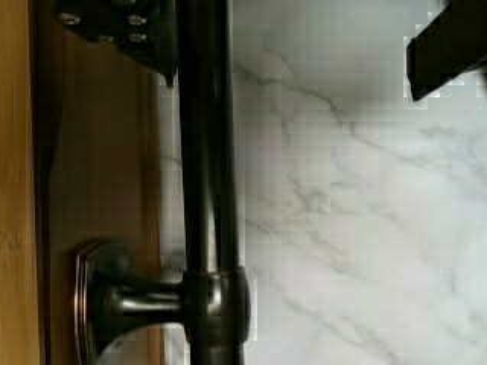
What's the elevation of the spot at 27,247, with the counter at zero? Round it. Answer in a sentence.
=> It's 5 in up.
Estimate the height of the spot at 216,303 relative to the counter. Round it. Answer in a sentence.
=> It's 3 in up.
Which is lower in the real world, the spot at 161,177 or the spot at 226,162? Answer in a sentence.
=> The spot at 161,177 is lower.
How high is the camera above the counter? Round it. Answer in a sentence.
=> It's 10 in up.
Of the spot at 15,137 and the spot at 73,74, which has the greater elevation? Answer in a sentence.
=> The spot at 15,137 is higher.
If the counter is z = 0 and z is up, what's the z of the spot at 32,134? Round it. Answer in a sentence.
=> It's 5 in up.
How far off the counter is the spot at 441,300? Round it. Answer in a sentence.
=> Its height is 0 in.
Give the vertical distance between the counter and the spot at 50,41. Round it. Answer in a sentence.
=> It's 5 in up.
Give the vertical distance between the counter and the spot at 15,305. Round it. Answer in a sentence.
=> Its height is 5 in.
